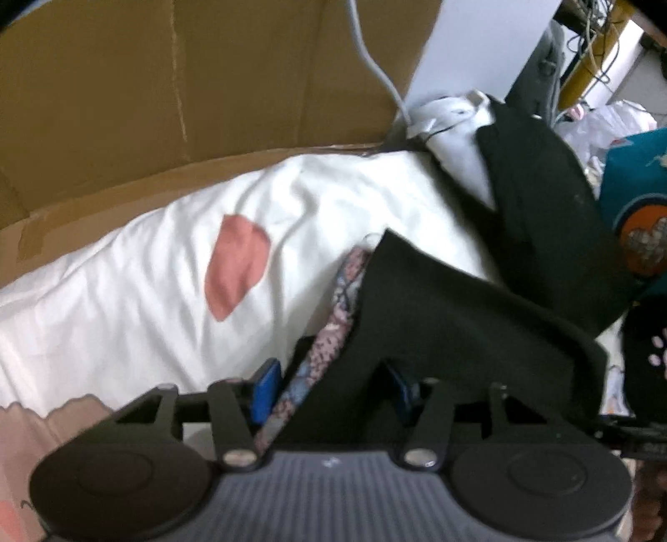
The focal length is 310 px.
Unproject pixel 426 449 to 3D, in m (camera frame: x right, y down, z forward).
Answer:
(0.023, 0.036, 0.064)

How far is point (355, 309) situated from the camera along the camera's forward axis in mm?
172

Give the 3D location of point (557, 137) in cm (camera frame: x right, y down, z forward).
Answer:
(33.1, -22.9, 31.6)

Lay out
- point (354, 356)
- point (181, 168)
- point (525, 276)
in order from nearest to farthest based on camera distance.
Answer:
point (354, 356)
point (525, 276)
point (181, 168)

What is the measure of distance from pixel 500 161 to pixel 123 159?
0.37 m

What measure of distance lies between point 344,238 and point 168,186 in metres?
0.18

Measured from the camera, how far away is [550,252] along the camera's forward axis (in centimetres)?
23.2

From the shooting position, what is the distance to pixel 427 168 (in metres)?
0.31

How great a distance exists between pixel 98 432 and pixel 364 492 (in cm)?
7.3

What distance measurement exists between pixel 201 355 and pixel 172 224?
0.360 ft

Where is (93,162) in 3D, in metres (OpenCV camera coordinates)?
(-0.233, -0.129, 0.217)

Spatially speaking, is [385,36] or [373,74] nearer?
[385,36]

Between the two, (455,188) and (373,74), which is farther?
(455,188)

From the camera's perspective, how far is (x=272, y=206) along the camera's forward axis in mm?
238

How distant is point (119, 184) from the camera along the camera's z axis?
0.25 m

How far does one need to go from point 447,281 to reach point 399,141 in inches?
8.43

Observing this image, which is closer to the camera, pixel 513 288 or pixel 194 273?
pixel 194 273

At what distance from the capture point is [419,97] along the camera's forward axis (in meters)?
0.29

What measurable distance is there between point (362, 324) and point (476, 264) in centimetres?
16.5

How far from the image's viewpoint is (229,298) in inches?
8.17

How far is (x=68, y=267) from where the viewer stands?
0.18 metres

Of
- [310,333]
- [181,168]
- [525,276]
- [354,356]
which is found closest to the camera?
[354,356]

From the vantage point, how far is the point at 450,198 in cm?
29.4
